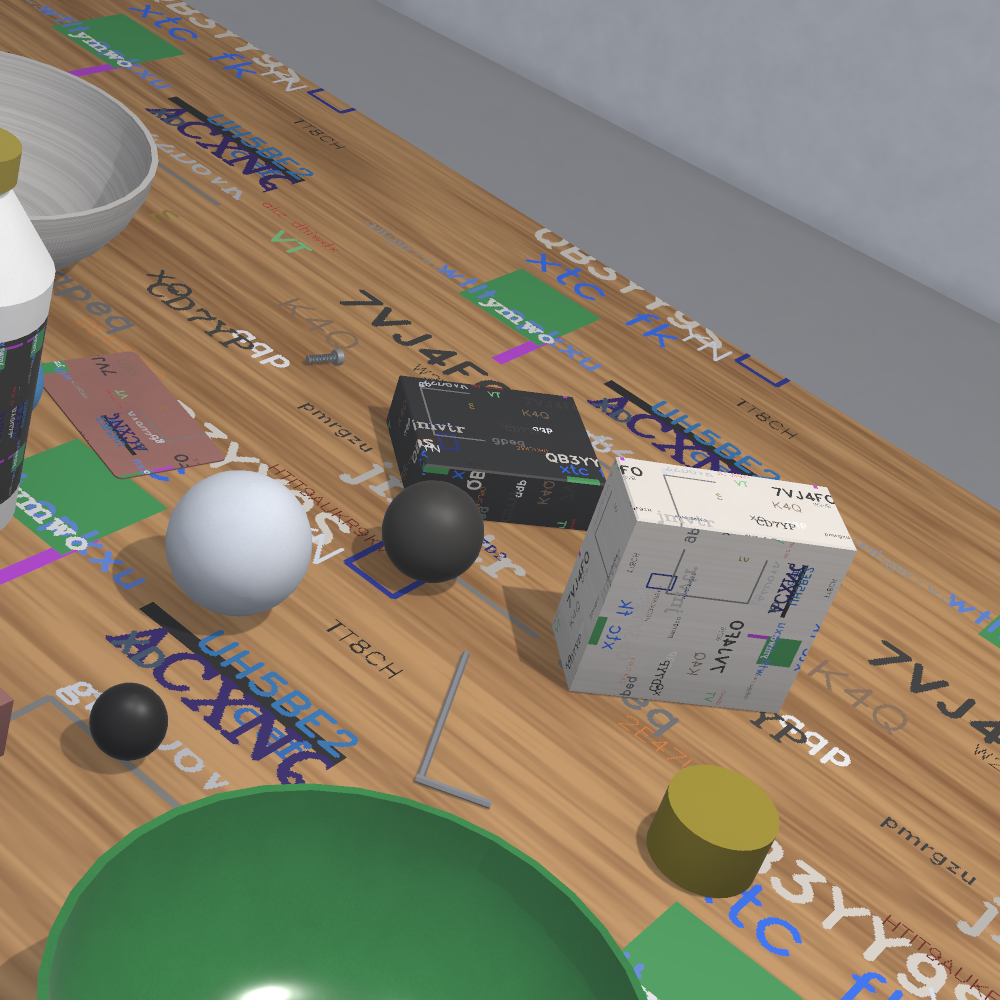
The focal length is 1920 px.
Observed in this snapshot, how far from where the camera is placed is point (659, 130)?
3599 millimetres

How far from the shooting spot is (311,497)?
0.84 meters

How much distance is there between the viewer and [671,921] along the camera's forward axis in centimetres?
69.0

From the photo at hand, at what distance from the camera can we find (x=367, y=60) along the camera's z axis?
355.9 centimetres

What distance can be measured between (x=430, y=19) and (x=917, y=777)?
3.16 m

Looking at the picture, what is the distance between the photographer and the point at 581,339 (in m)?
1.02

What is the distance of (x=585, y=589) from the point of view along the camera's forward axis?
2.541 feet

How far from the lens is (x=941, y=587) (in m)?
0.92

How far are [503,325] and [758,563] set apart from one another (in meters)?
0.30

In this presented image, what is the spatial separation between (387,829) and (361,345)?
375mm

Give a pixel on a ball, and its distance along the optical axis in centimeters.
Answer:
[432, 531], 78.2 centimeters

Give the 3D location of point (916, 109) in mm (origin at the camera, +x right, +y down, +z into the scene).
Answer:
(721, -676, 3332)

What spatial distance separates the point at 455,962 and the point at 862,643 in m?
0.31

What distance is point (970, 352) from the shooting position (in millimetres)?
3275

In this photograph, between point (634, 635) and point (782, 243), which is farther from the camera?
point (782, 243)

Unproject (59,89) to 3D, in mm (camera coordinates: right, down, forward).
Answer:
(-221, -206, 966)

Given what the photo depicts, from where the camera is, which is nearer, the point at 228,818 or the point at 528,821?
the point at 228,818

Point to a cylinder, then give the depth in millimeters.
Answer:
[712, 831], 696 millimeters

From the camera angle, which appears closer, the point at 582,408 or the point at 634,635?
the point at 634,635
